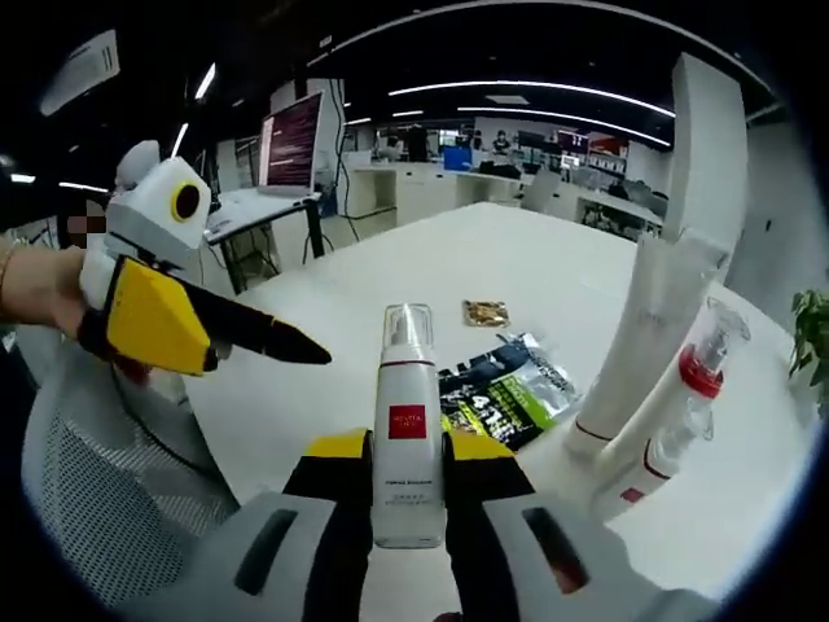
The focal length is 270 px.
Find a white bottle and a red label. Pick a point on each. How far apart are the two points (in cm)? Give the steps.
White bottle: pixel (407, 478), depth ~ 8.9 cm
Red label: pixel (407, 420), depth ~ 10.5 cm
Offset across the image ~ 1.8 cm
Depth offset = 10.5 - 8.9 = 1.6 cm
Straight-line distance = sqrt(offset across the image**2 + depth offset**2) = sqrt(1.8**2 + 1.6**2) = 2.4 cm
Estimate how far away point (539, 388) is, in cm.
26.1
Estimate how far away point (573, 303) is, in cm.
40.3
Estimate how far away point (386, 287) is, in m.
0.459
